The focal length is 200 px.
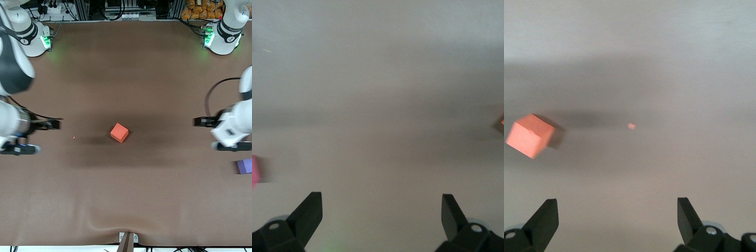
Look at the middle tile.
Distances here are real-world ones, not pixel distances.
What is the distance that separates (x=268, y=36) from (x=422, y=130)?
31.9 cm

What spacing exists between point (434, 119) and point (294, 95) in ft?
0.89

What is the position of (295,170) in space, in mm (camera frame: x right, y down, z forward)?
(-172, 95, 441)

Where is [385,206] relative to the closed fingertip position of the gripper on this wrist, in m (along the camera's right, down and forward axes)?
(0.016, 0.134, 0.332)

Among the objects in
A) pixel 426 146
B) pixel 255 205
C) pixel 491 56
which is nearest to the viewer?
pixel 491 56

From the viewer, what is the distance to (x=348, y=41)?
347mm

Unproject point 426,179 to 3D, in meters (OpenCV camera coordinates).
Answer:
(0.115, 0.127, 0.471)

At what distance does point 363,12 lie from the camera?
1.084 feet

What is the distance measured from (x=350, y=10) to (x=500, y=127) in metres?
0.38

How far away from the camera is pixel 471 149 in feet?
1.46

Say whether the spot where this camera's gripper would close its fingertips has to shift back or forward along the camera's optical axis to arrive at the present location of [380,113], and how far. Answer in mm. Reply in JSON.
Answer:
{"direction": "forward", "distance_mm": 236}

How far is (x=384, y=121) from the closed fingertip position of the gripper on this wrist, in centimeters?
25.5

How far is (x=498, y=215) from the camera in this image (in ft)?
1.76

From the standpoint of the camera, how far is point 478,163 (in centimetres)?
46.3

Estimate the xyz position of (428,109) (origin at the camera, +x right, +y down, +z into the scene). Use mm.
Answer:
(101, -32, 403)

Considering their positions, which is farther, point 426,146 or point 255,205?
point 255,205

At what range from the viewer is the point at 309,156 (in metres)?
0.43

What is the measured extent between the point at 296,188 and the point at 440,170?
324 millimetres

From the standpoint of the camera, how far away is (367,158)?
439 millimetres

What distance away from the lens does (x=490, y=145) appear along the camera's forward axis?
445mm

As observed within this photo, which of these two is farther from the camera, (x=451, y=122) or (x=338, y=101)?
(x=451, y=122)

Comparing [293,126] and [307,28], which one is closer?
[307,28]

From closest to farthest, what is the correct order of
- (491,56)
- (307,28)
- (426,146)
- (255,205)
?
(307,28)
(491,56)
(426,146)
(255,205)

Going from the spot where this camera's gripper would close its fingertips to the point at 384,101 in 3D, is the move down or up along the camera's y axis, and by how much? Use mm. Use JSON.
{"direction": "up", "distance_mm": 110}

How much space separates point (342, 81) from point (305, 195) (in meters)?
0.27

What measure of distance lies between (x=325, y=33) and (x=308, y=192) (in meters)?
0.33

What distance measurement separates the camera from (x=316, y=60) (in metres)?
0.36
